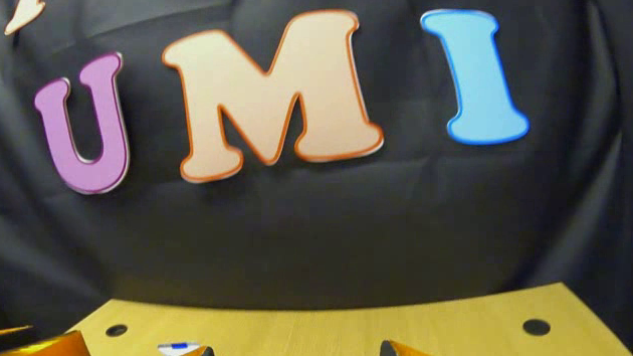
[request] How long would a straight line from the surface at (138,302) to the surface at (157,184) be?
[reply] 14.9 inches
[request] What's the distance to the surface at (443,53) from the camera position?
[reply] 21.2 inches
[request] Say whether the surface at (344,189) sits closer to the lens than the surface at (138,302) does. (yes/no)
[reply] yes
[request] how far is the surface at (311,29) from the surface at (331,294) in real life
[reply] 23.3 inches
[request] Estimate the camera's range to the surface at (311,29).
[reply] 21.4 inches
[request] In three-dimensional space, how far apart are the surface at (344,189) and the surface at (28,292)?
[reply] 36.0 inches
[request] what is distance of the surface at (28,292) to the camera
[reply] 22.8 inches
